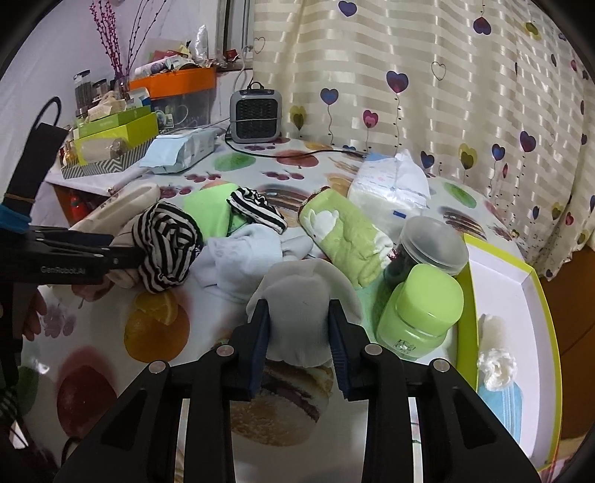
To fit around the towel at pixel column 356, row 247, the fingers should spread 5.3 centimetres.
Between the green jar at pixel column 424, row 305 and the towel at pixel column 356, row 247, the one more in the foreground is the green jar.
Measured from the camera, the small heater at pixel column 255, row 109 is 43.2 centimetres away.
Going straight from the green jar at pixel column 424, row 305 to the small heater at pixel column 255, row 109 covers 49.1 centimetres.
